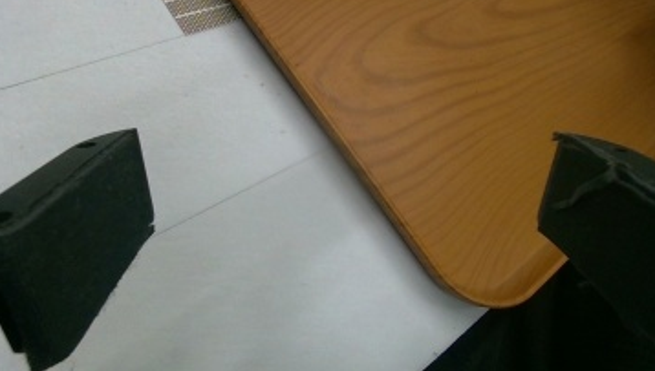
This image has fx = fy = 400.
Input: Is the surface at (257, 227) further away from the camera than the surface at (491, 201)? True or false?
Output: False
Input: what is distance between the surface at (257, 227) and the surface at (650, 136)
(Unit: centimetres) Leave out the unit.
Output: 26.6
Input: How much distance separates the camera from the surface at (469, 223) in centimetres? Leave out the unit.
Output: 19.9
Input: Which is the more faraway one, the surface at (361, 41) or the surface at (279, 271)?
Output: surface at (361, 41)
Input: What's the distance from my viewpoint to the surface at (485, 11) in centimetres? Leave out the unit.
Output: 27.1
